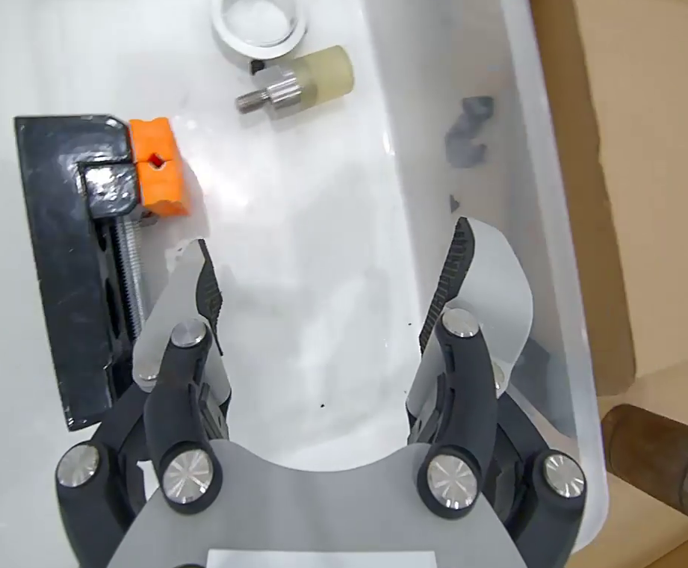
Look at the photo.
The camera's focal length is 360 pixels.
Measured from the camera, the dark cylinder at [677, 467] is 212 mm away.
The small cream-capped bolt at [299, 81] lies at roughly 165 mm from the camera.
The z-distance from the camera to the point at [22, 527] is 165 mm.
Between the point at [535, 178] and the point at [87, 90], the one that comes first in depth is the point at [535, 178].
